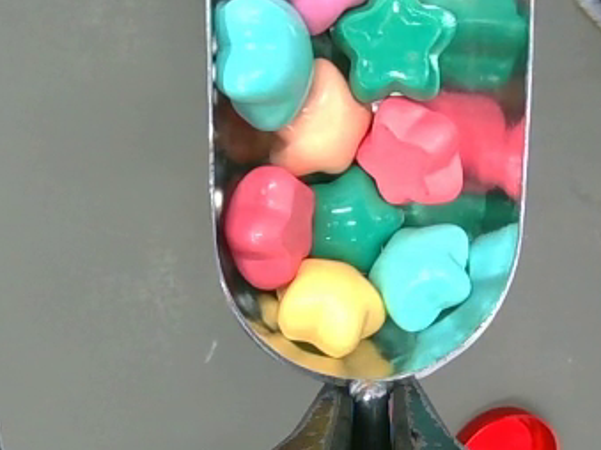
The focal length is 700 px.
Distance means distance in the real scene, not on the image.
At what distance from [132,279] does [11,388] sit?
68mm

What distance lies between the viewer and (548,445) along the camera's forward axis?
0.37 meters

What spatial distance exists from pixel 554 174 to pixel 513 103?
0.23 meters

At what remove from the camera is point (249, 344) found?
0.32 meters

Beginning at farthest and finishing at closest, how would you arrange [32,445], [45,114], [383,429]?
[32,445] → [45,114] → [383,429]

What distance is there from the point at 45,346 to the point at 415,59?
227mm

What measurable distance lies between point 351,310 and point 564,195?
9.88 inches

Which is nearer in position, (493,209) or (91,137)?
(493,209)

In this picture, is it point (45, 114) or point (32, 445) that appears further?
point (32, 445)

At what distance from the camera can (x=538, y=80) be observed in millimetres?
328

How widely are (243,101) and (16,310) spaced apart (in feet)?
0.67

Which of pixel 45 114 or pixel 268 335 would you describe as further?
pixel 45 114

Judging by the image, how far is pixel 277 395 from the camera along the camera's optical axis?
33.0 cm

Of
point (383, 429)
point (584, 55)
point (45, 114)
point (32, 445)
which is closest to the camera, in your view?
point (383, 429)

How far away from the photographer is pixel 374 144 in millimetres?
136

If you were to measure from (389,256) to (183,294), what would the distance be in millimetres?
191

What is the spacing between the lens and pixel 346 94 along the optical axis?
13.5cm

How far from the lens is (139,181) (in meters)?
0.30

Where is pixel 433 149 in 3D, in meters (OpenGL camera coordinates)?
(0.025, 0.014, -0.132)

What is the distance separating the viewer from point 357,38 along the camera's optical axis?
133 mm

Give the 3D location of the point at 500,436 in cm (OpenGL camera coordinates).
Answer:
(11.0, -11.7, -36.4)

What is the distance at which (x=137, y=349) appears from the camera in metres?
0.31

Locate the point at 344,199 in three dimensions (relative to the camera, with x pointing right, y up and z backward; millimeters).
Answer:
(9, 5, -136)
